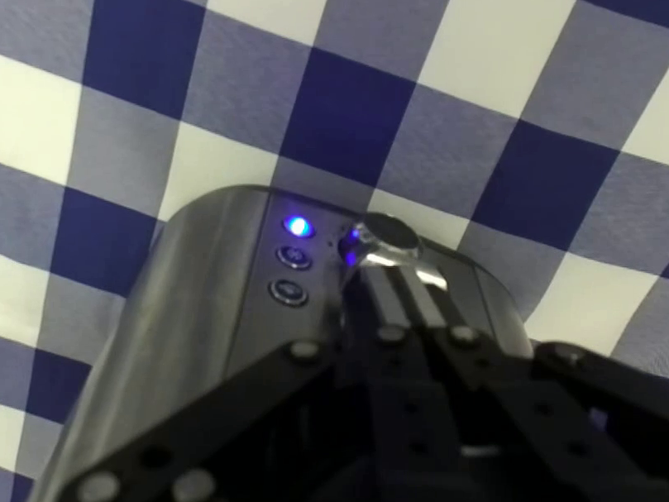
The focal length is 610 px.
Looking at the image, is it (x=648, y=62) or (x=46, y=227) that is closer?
(x=648, y=62)

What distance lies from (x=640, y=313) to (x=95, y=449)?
224 millimetres

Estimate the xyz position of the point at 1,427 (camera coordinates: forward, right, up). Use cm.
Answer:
(30.1, -17.3, -9.1)

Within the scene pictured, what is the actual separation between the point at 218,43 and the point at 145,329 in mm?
113

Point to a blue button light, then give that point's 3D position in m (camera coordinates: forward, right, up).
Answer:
(298, 227), at (0.206, -0.012, 0.008)

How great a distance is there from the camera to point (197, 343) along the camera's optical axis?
0.15 meters

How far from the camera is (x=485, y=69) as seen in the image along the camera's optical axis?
0.22 metres

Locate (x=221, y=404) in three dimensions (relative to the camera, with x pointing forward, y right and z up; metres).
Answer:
(0.102, -0.019, -0.026)

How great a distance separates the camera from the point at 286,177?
23.9 cm

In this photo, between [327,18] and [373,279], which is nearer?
[373,279]

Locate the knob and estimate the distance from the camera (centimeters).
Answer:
(390,234), 19.5 centimeters

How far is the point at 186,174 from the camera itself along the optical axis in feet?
0.79

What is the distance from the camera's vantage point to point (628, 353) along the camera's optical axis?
27.0 cm

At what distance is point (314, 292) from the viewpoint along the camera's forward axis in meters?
0.18

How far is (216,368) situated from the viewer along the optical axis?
5.62 inches

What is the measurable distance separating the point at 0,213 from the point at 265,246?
0.14 m

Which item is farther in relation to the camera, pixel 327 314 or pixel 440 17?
pixel 440 17

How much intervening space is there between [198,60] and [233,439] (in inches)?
6.49

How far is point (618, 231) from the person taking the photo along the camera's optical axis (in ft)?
0.81
